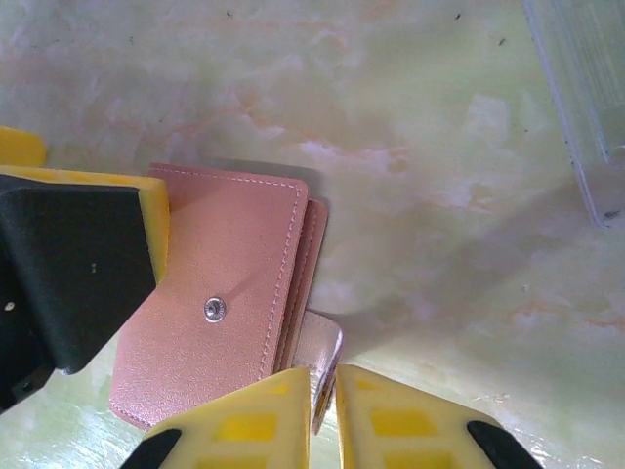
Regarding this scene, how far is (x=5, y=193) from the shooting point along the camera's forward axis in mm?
84

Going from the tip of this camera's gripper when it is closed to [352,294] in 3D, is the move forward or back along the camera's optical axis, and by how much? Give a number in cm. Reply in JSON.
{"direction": "forward", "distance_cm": 4.7}

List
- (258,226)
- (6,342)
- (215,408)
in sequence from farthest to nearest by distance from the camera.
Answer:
(258,226) → (6,342) → (215,408)

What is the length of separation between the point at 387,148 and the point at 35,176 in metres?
0.109

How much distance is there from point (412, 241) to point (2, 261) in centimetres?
11.7

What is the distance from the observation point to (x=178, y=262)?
0.490 ft

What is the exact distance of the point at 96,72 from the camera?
0.604ft

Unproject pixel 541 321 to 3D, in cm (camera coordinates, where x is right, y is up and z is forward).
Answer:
(7.1, -2.7, 11.8)

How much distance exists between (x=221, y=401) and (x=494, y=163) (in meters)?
0.107

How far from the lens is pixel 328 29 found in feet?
0.468

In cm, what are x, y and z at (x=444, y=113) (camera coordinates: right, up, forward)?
(4.4, 4.1, 12.8)

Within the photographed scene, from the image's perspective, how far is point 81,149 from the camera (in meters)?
0.187

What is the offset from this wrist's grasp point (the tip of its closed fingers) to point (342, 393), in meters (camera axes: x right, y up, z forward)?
(0.004, 0.004, -0.016)

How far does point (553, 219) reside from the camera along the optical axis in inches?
4.61

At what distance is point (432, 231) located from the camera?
130 mm

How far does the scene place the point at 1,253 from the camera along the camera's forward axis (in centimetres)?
9.1

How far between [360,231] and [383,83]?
53mm

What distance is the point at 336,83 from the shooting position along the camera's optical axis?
0.142 metres

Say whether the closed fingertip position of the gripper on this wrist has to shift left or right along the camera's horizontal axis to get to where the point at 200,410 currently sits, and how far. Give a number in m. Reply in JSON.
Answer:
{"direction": "left", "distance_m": 0.023}

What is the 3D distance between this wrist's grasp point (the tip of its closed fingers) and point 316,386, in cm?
5.4

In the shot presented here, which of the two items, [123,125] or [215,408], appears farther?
[123,125]

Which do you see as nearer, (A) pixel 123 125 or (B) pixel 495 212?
(B) pixel 495 212

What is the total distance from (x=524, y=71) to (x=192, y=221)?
5.00 inches

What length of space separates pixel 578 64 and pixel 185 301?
0.510 ft

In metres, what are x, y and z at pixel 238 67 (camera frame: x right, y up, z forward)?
(-0.032, 0.069, 0.156)

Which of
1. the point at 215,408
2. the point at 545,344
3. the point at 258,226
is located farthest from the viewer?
the point at 258,226
